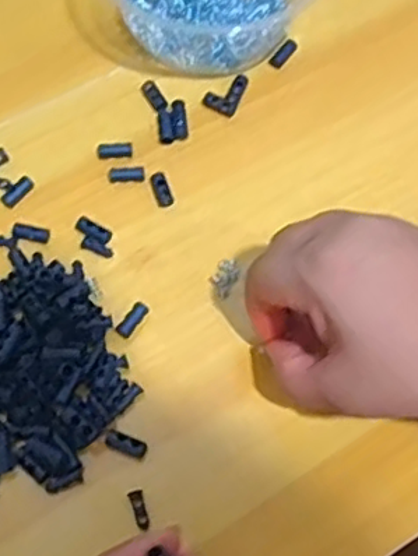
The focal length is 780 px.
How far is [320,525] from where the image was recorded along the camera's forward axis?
1.116ft

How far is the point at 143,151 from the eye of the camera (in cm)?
42.5

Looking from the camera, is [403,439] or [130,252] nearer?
[403,439]

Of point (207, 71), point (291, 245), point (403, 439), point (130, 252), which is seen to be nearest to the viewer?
point (291, 245)

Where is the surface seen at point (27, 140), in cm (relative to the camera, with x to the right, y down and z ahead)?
(-9.9, -7.4, 42.8)

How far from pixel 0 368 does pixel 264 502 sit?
134 mm

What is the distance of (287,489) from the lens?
0.345 metres

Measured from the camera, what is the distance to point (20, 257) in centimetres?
39.4

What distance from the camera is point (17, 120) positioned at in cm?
43.3

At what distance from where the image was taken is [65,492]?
341 mm

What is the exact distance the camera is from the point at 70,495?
34.1 centimetres

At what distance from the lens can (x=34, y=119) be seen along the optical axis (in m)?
0.434

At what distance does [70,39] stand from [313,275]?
0.814ft

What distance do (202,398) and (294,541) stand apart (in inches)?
3.00

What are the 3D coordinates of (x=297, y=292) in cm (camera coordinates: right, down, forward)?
(3.4, 0.6, 30.5)

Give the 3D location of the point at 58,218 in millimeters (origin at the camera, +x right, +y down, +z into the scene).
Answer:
(-78, -30, 405)

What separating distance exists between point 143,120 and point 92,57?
0.056m

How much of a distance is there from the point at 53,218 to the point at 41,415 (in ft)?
0.359

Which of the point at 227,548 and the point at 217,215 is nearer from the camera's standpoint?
the point at 227,548

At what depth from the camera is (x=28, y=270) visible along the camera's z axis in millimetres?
387

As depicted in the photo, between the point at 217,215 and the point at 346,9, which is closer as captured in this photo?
the point at 217,215

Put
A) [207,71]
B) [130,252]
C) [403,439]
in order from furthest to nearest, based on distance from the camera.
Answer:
[207,71]
[130,252]
[403,439]

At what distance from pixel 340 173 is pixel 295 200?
0.100 ft
